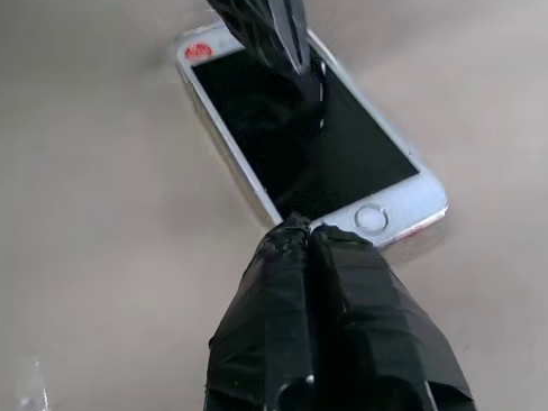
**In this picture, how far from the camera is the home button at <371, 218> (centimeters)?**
14.9 cm

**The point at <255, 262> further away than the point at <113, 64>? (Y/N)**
N

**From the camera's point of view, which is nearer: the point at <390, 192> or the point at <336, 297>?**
the point at <336, 297>

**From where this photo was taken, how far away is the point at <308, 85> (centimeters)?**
17.6 cm

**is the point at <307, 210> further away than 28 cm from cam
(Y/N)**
N

